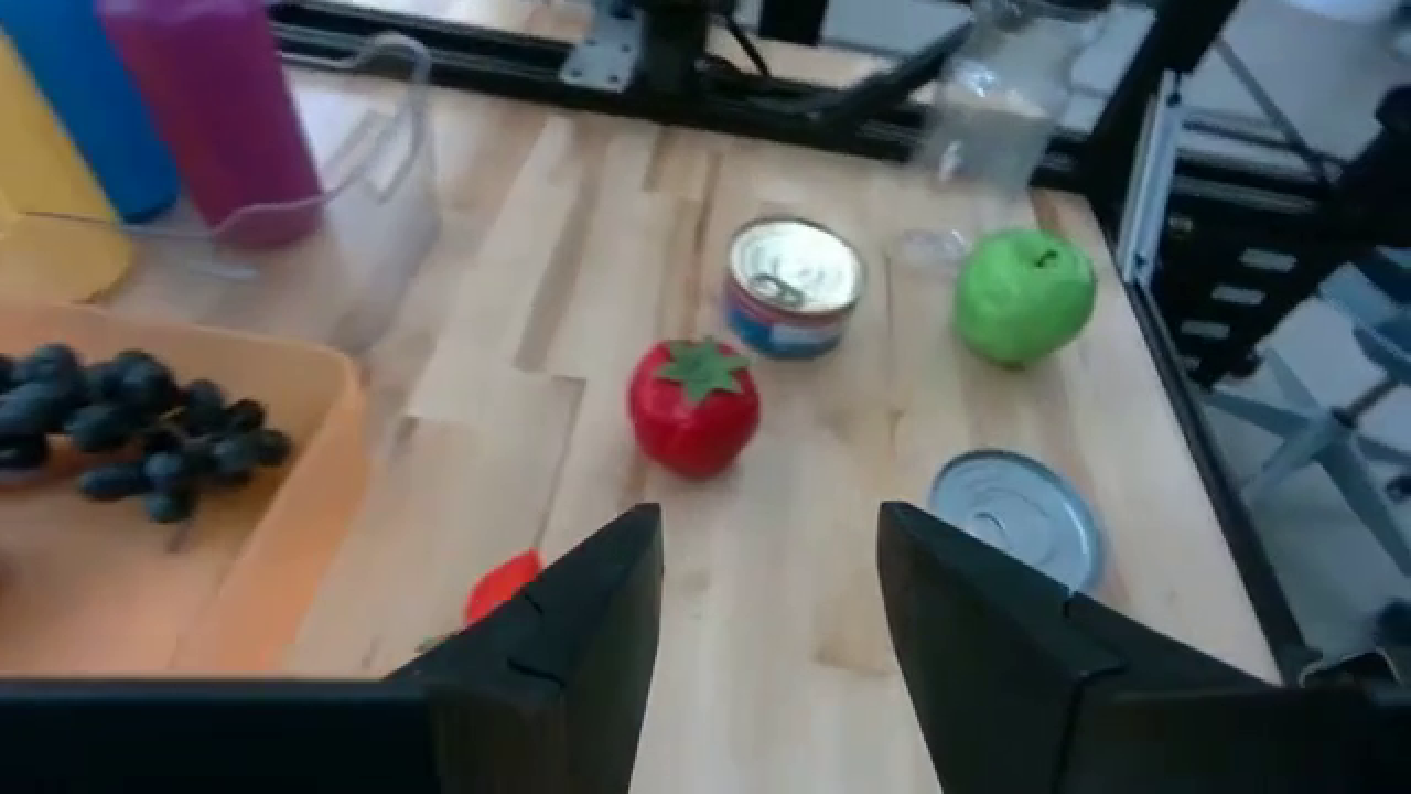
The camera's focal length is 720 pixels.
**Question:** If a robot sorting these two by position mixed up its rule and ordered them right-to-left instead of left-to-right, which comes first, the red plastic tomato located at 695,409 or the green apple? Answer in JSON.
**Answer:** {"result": "the green apple"}

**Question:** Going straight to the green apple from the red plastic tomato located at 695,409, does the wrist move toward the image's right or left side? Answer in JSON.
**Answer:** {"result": "right"}

